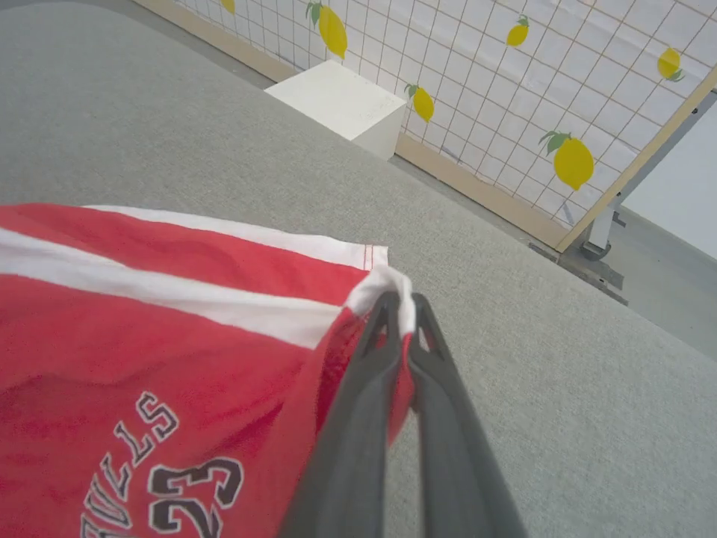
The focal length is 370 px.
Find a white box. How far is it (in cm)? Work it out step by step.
Location: (343, 104)
Edge pixels: (296, 74), (398, 132)
Apparent size = sqrt((398 - 296)^2 + (132 - 74)^2) = 117 px
Physical size ≈ 25.2 cm
Distance = focal length * physical size / apparent size = 370 * 25.2 / 117 = 79.7 cm
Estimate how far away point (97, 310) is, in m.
0.16
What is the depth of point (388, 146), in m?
0.86
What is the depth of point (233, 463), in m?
0.14
